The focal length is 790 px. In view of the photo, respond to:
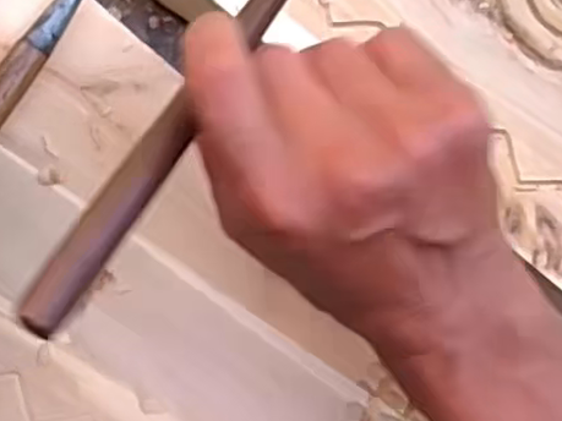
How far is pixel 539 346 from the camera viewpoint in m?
0.296

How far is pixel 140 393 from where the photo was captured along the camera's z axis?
1.227 ft

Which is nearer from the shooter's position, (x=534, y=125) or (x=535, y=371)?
(x=535, y=371)

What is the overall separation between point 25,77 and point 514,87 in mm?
250

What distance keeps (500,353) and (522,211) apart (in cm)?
15.3

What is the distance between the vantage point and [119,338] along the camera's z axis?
14.60 inches

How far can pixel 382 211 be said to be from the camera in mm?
252

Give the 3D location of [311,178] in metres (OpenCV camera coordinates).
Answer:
(0.008, -0.010, 0.248)

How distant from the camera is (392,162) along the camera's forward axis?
24.7 cm

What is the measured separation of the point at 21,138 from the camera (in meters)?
0.358

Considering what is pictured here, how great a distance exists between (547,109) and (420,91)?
195 millimetres

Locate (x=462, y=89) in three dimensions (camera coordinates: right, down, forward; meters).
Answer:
(0.057, -0.039, 0.265)

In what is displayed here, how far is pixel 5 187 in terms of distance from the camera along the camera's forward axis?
35.5 centimetres

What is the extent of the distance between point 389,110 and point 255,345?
6.66 inches

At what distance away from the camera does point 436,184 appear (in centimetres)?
25.7

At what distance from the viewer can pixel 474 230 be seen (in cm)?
28.0

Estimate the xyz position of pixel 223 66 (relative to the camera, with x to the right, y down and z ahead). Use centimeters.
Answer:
(-1.9, -4.6, 25.0)

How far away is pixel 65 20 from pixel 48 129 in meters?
0.052

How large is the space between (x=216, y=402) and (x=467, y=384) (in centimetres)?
13.4
